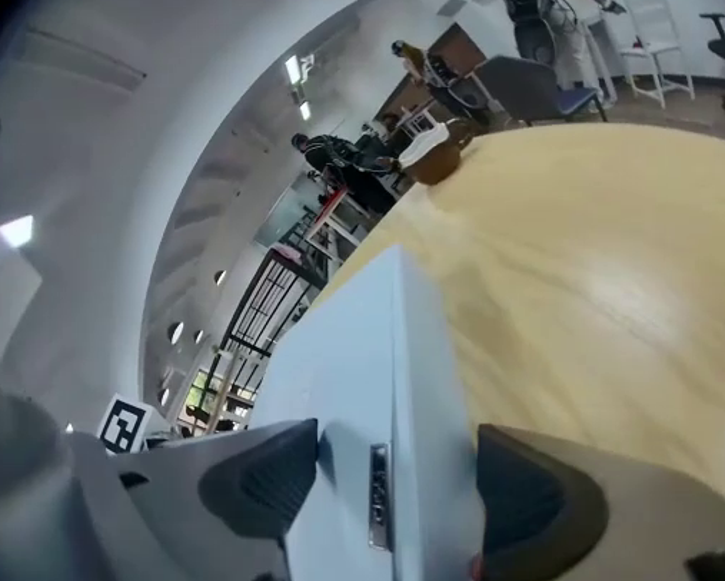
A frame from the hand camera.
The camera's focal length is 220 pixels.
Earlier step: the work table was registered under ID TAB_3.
How far into the scene is point [525, 286], counting from the camera?
Looks like 12.2 centimetres.

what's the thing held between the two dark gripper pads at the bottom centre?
a white box-like object

How far is point [451, 228] from me, looking through this camera?
Its depth is about 23.8 centimetres.

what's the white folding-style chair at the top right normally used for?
It's used for sitting on.

How far into the scene is the spot near [435, 158], counting from the camera?
The spot near [435, 158] sits about 30.5 centimetres away.

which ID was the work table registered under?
TAB_3

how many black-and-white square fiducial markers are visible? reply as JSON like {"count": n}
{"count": 1}

